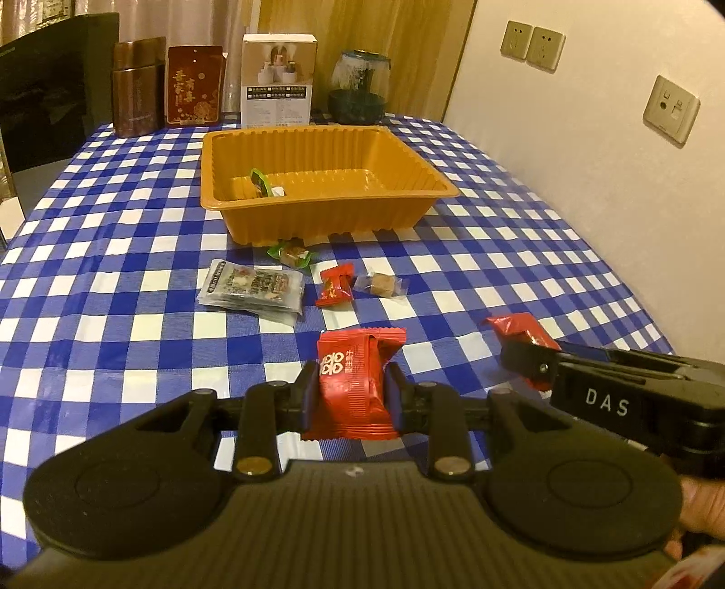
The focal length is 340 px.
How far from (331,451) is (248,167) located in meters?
0.386

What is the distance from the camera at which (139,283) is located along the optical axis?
0.269m

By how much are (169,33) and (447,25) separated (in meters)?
1.192

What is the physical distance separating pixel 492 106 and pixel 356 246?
1.859 ft

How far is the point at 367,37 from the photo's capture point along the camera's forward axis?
617 millimetres

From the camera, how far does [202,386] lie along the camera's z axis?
21.6cm

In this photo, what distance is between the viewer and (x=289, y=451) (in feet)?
0.643

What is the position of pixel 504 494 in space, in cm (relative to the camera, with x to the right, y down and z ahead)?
(2.7, 3.8, 4.9)

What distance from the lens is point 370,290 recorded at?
31.3 centimetres

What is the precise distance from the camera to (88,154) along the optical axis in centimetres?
43.6

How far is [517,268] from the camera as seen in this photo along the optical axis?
0.390 meters

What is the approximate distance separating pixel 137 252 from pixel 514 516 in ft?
1.196

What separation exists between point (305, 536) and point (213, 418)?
0.171 ft

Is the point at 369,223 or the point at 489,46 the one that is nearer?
the point at 369,223

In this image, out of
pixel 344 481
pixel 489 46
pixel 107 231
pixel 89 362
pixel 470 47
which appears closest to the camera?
pixel 344 481

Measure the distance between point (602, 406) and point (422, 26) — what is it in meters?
0.851

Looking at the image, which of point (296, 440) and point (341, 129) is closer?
point (296, 440)

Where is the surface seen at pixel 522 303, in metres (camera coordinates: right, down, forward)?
(0.186, 0.019, 0.341)

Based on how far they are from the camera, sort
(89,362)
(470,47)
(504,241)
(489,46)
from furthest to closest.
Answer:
(470,47) → (489,46) → (504,241) → (89,362)

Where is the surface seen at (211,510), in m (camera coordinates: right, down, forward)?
(-0.024, 0.039, 0.045)

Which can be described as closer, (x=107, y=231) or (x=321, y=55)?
(x=107, y=231)

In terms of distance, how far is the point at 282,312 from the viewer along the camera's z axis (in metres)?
0.274

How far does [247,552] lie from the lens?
37mm
